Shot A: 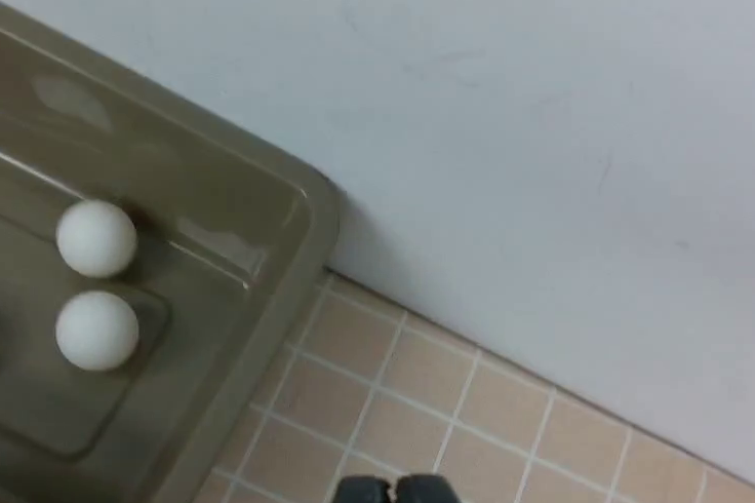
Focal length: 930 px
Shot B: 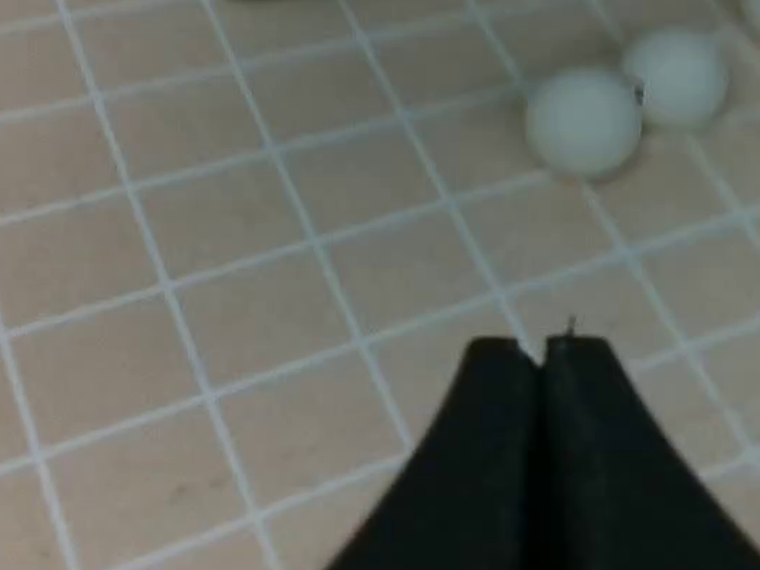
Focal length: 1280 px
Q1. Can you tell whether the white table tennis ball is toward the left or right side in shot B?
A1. Right

